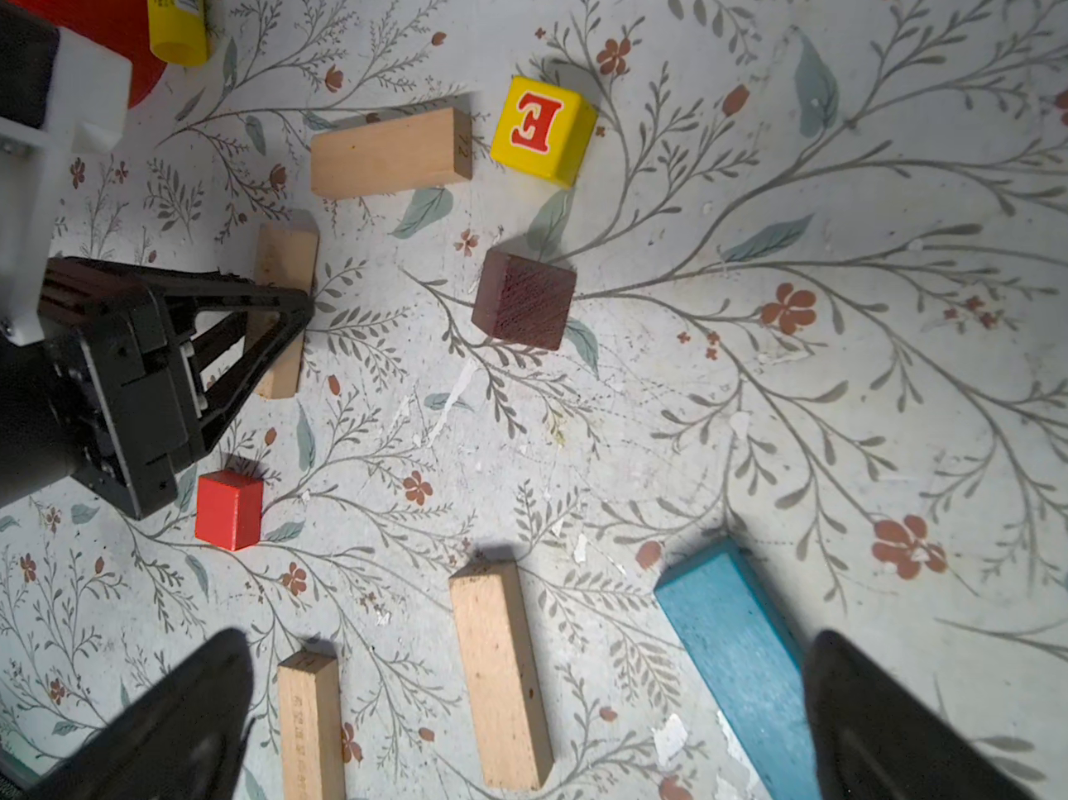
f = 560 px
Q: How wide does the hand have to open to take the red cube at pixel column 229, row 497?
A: 3.3 centimetres
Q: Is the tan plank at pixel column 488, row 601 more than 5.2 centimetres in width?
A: no
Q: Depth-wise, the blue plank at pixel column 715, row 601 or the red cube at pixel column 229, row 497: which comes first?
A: the blue plank
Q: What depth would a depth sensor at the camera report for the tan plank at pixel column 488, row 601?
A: 21.5 centimetres
